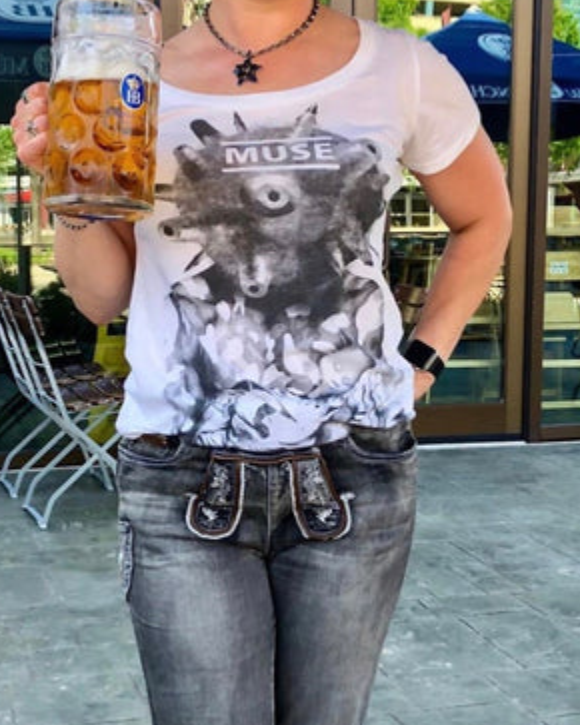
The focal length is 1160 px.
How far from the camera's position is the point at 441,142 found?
1583 millimetres

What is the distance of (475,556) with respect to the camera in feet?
14.3

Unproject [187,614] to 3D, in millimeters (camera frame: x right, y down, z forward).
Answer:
(-126, 309, 1435)

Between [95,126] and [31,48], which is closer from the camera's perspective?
[95,126]

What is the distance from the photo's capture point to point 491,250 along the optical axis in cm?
172

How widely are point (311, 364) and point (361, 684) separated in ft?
1.42

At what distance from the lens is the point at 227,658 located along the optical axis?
4.73ft

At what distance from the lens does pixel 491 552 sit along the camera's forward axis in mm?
4415

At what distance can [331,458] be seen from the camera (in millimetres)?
1457

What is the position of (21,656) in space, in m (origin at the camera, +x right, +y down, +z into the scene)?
(-0.78, 0.85, 3.41)

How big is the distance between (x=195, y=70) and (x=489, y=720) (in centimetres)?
209

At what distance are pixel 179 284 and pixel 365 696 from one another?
0.60 m

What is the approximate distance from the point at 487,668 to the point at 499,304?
3193 millimetres

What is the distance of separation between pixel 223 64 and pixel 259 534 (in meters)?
0.61

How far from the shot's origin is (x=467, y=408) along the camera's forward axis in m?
6.22

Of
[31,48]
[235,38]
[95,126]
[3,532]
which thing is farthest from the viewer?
[31,48]

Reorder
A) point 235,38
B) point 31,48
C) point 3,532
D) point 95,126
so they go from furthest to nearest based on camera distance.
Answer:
point 31,48 > point 3,532 > point 235,38 > point 95,126

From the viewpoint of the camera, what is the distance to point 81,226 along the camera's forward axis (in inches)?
58.4

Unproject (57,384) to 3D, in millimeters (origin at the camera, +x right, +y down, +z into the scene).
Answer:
(-987, 92, 4919)

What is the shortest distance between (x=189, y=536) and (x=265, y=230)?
0.39 m

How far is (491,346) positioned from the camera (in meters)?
6.26

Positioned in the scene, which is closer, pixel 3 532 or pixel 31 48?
pixel 3 532

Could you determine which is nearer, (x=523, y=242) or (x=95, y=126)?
(x=95, y=126)
